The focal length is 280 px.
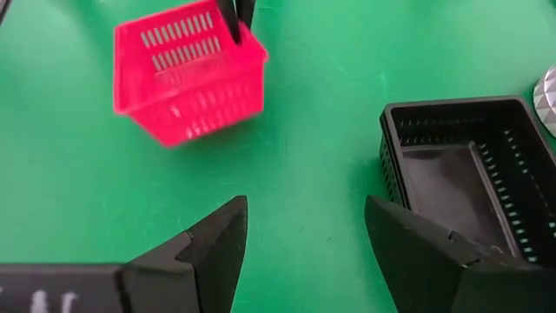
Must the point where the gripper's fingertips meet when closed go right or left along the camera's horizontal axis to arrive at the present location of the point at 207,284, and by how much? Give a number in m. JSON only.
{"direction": "left", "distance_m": 0.027}

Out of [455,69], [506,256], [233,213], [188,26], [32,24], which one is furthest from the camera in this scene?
[32,24]

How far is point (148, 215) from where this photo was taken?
0.825ft

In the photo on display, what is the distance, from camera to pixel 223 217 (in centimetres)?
8.2

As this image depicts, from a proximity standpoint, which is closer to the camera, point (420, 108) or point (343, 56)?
point (420, 108)

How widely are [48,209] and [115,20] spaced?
25.2 centimetres

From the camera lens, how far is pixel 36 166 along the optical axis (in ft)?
0.902

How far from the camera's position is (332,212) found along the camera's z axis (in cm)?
24.9

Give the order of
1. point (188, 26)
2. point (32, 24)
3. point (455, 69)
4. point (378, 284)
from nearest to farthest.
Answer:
point (378, 284) < point (188, 26) < point (455, 69) < point (32, 24)

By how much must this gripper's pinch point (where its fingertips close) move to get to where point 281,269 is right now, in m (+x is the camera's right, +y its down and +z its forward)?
(-0.009, 0.073, 0.121)

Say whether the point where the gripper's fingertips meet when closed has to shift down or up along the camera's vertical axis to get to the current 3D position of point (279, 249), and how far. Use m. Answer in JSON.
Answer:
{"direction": "down", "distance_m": 0.059}

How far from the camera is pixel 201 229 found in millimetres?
74

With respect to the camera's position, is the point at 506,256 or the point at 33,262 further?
the point at 33,262

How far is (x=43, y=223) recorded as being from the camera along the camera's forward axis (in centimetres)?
25.1

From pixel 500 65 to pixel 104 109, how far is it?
0.443 meters

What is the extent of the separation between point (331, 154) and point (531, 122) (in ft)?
0.513

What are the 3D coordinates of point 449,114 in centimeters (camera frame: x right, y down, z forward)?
(14.2, -3.6, 23.3)

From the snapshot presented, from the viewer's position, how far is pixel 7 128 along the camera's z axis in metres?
0.295

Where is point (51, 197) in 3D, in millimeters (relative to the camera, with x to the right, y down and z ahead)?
(-214, 38, 261)

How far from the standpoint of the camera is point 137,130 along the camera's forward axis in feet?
0.951

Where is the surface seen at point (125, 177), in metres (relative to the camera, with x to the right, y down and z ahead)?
(-0.148, 0.019, 0.268)

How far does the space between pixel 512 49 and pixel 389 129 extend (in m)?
0.237

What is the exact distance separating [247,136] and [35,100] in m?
0.246

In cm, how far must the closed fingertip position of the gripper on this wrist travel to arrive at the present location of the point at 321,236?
14.2

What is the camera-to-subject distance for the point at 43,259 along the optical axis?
237 mm

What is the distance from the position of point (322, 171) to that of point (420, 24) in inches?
9.33

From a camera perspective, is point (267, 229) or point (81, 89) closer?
point (267, 229)
